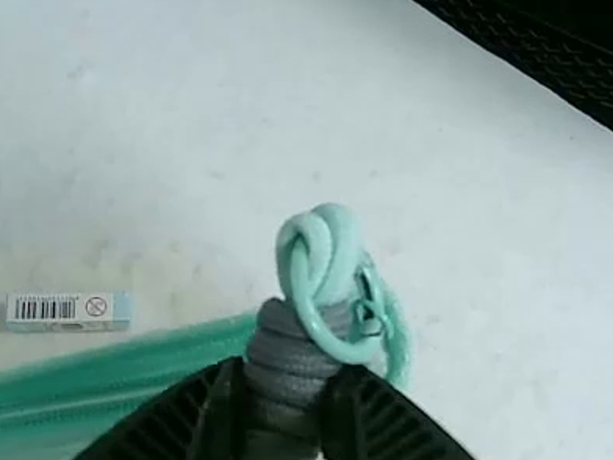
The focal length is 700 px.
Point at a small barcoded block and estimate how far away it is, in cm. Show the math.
Pixel: (71, 310)
Edge pixels: (3, 311), (130, 311)
Size in pixels = 130 - 3 = 127 px
True size ≈ 6.0 cm
Depth = focal length × true size / size in pixels = 700 × 6.0 / 127 = 33.1 cm
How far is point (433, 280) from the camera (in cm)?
41.4
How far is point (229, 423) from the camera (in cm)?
12.8
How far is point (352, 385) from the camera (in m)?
0.129
